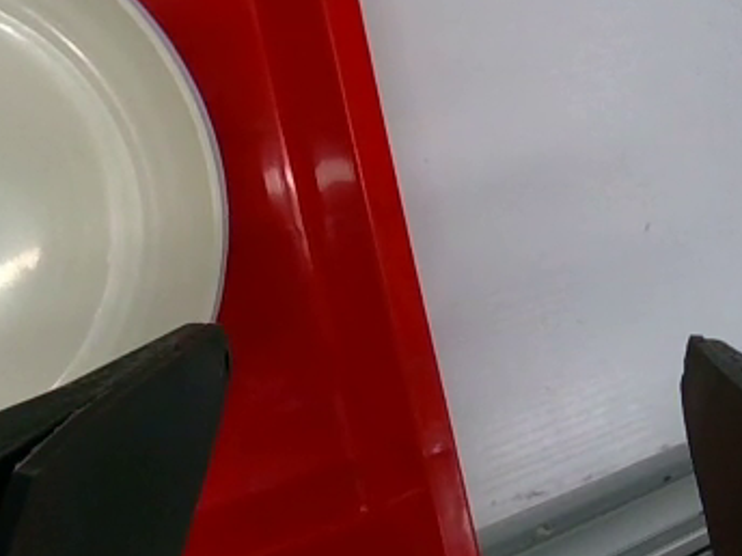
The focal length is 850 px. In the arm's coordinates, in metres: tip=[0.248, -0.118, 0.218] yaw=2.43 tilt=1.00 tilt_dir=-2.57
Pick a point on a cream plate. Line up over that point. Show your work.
Cream plate: pixel (11, 188)
Where the gripper would land: (263, 323)
Error right in the picture ≈ -0.084 m
Error up in the picture ≈ 0.042 m
Picture right, in the arm's axes = (cos(yaw), sin(yaw)) = (cos(2.43), sin(2.43)) = (-0.757, 0.653)
Picture up, in the arm's axes = (-sin(yaw), cos(yaw)) = (-0.653, -0.757)
Move = error right × picture right + error up × picture up = -0.084 × (-0.757, 0.653) + 0.042 × (-0.653, -0.757) = (0.036, -0.087) m
New position = tip + move = (0.248, -0.118) + (0.036, -0.087) = (0.284, -0.205) m
Distance to move = √(0.036² + (-0.087)²) = 0.094 m
Lined up before moving (within 0.02 m)? 0.094 ≥ 0.02, so no
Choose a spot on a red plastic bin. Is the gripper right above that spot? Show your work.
Red plastic bin: pixel (333, 550)
Where the gripper would land: (263, 323)
Error right in the picture ≈ 0.027 m
Error up in the picture ≈ -0.090 m
Picture right, in the arm's axes = (cos(yaw), sin(yaw)) = (cos(2.43), sin(2.43)) = (-0.757, 0.653)
Picture up, in the arm's axes = (-sin(yaw), cos(yaw)) = (-0.653, -0.757)
Move = error right × picture right + error up × picture up = 0.027 × (-0.757, 0.653) + (-0.090) × (-0.653, -0.757) = (0.038, 0.086) m
New position = tip + move = (0.248, -0.118) + (0.038, 0.086) = (0.286, -0.032) m
Distance to move = √(0.038² + 0.086²) = 0.094 m
Lined up (within 0.02 m)? 0.094 ≥ 0.02, so no
